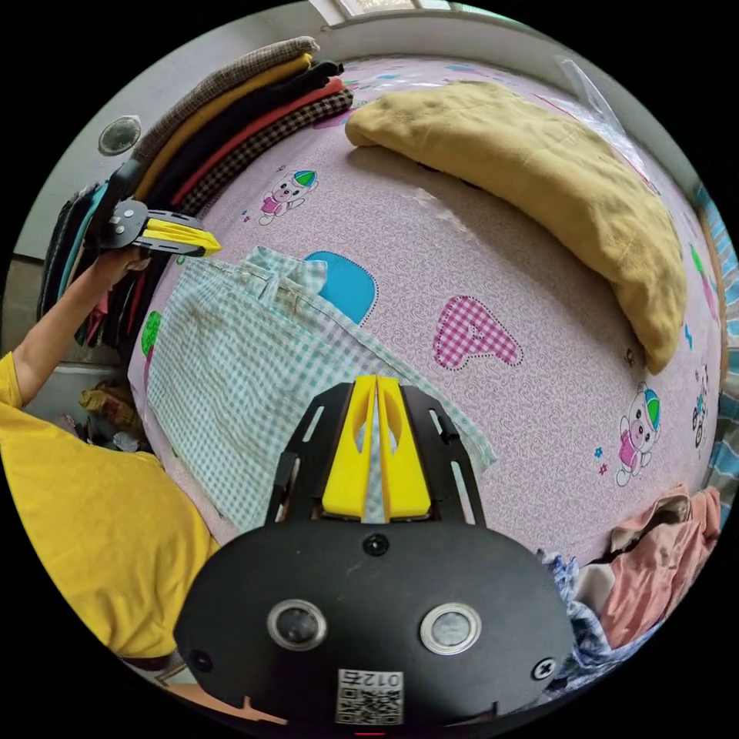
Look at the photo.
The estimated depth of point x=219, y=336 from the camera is 292 millimeters.
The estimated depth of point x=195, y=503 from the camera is 319 millimeters.
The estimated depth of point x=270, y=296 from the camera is 258 millimeters.
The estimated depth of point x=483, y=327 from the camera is 220 millimeters.
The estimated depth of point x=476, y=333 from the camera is 221 millimeters.
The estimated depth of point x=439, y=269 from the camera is 235 millimeters.
